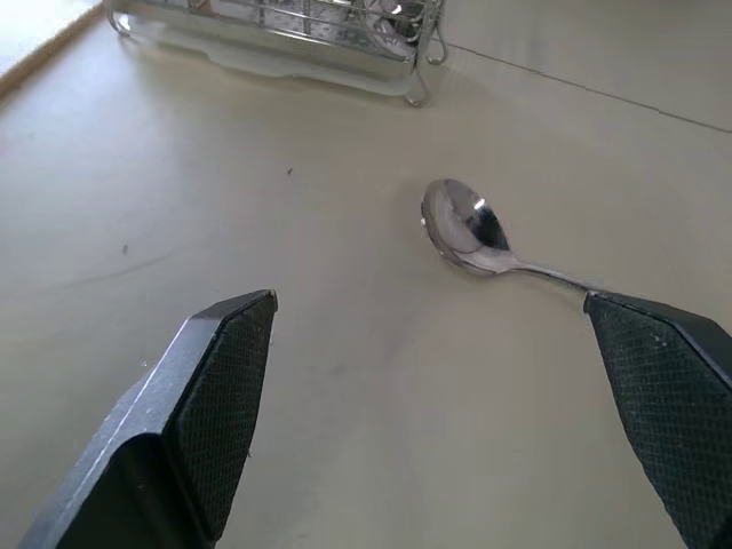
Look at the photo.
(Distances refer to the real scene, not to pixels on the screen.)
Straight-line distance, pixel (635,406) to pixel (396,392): 88 mm.
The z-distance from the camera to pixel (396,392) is 160 mm.
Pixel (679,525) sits 70 mm from the camera.
